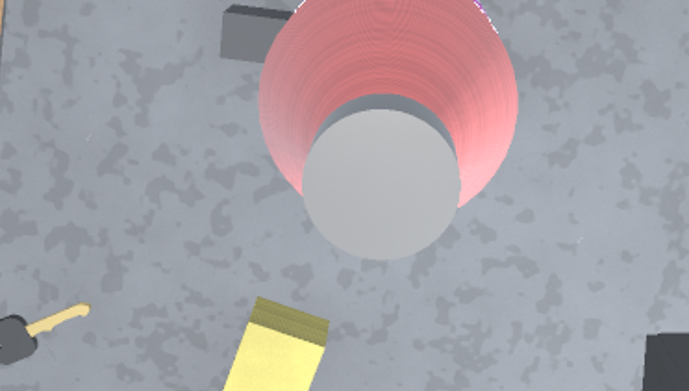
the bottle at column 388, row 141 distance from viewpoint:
17.2 cm
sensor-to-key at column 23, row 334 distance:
42.2 cm
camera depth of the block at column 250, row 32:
35.2 cm
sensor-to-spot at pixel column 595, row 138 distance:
37.9 cm
